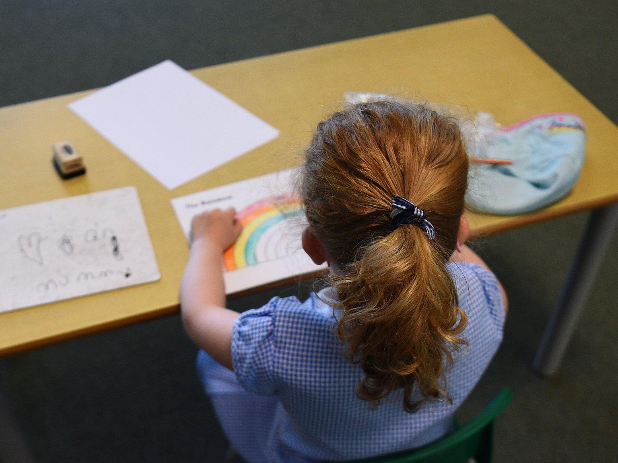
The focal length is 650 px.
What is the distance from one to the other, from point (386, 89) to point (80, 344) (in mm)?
1044

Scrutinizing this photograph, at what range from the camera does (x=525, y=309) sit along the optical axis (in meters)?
1.88

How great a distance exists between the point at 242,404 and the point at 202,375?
103mm

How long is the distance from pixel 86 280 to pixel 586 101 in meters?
1.05

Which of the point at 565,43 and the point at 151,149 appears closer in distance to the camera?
the point at 151,149

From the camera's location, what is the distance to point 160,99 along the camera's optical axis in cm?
135

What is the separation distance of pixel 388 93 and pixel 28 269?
2.53ft

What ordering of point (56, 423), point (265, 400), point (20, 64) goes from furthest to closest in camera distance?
point (20, 64), point (56, 423), point (265, 400)

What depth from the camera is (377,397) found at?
793 millimetres

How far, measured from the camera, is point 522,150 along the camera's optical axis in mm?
1216

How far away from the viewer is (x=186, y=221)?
110 centimetres

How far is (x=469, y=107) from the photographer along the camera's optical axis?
4.38 ft

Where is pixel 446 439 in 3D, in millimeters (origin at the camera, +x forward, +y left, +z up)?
(824, -171, -259)

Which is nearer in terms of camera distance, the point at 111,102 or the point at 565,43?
the point at 111,102

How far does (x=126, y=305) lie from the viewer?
0.97 metres

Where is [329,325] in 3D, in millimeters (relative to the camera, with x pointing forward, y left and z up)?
(808, -25, -116)

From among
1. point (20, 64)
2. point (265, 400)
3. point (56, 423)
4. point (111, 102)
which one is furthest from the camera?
point (20, 64)

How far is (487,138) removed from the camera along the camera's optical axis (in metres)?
1.24

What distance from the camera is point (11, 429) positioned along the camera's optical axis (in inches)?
43.6

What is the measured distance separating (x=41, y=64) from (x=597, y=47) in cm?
228

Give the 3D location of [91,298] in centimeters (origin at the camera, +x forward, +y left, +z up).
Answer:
(98, 33, -10)

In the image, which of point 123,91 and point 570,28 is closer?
point 123,91

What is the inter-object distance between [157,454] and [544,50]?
2.20 meters
